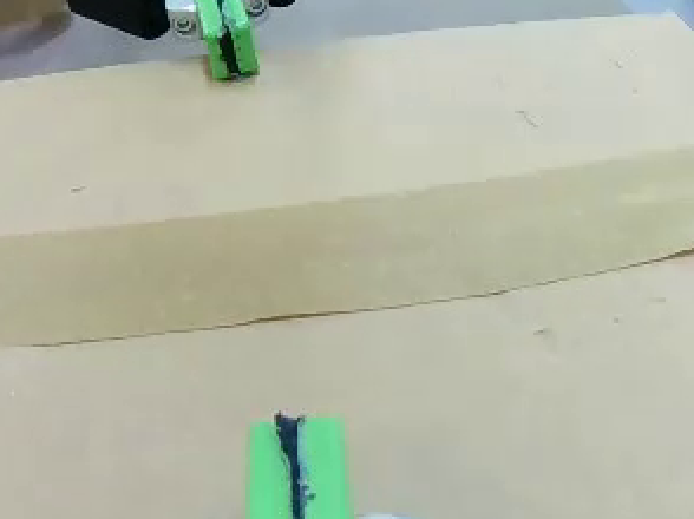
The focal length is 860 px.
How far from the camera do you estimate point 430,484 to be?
169mm

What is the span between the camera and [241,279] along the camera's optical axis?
219mm

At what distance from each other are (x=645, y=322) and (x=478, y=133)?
0.092 m

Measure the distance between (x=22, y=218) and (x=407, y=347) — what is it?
4.89 inches

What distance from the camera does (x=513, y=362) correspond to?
0.638 ft

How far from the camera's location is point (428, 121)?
0.902 feet

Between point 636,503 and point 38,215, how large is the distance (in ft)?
0.601

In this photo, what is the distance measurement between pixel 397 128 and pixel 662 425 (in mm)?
135

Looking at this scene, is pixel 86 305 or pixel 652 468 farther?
pixel 86 305

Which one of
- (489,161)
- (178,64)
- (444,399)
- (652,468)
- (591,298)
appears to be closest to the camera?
(652,468)

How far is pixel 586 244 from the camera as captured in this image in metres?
0.225

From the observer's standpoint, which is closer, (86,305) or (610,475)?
(610,475)

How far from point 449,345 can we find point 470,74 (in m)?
0.133

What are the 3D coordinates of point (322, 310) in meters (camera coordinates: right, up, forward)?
(-0.006, -0.012, 0.209)

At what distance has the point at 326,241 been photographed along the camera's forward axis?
0.752ft

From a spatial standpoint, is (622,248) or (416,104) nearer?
(622,248)

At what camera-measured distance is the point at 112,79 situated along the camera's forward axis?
0.310 meters

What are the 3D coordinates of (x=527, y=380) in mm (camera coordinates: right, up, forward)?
(41, -27, 190)

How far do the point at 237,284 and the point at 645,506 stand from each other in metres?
0.115

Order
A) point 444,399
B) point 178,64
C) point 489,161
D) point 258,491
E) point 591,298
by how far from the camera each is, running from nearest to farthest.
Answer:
1. point 258,491
2. point 444,399
3. point 591,298
4. point 489,161
5. point 178,64

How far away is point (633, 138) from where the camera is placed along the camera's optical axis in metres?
0.264

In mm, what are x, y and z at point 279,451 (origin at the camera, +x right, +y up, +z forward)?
(-11, -31, 136)

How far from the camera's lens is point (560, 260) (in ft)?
0.723
